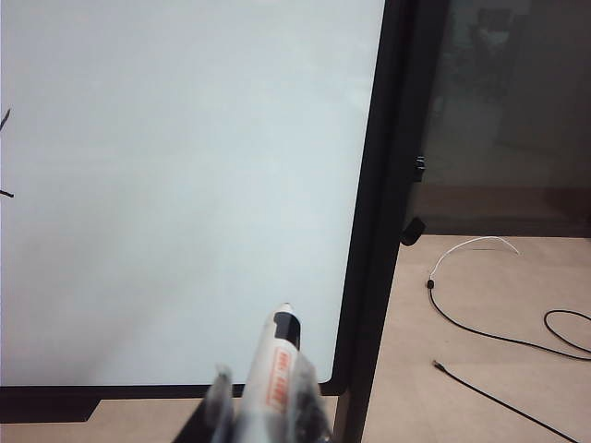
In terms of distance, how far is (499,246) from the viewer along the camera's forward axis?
2.156m

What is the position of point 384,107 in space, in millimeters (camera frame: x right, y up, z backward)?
(57, 77, -287)

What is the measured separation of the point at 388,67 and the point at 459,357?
4.364 ft

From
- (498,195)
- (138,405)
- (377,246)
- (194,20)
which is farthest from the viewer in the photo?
(498,195)

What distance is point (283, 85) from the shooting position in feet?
0.919

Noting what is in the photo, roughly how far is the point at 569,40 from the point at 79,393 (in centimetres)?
223.1

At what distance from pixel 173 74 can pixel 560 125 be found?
2.233 m

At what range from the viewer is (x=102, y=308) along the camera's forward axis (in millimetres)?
342

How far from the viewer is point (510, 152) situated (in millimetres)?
2064

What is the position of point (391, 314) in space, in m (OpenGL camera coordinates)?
(0.338, -0.353, -1.575)

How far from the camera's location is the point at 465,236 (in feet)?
7.312

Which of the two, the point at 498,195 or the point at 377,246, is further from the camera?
the point at 498,195

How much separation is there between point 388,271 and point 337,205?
0.227 feet

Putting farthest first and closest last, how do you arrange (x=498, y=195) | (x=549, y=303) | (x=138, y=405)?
(x=498, y=195) > (x=549, y=303) > (x=138, y=405)

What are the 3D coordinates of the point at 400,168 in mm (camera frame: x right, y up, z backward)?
(71, 37, -298)

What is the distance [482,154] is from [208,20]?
203.3 centimetres

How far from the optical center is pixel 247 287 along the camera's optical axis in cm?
34.6

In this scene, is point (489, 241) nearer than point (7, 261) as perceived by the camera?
No

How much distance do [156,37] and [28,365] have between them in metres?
0.294

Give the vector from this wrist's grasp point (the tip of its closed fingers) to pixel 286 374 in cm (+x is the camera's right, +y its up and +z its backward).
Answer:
(0.5, -0.3, -1.3)

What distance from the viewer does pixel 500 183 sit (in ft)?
6.998

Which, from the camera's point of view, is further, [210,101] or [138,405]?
[138,405]

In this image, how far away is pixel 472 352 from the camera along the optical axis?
55.97 inches

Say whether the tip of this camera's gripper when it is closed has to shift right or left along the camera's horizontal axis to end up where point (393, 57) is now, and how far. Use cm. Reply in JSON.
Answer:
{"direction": "right", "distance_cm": 6.9}

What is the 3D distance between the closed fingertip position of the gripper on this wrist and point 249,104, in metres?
0.222

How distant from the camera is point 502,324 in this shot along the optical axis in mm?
1574

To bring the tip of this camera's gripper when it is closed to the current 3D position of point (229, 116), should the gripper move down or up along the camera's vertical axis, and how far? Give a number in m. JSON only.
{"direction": "up", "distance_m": 0.108}
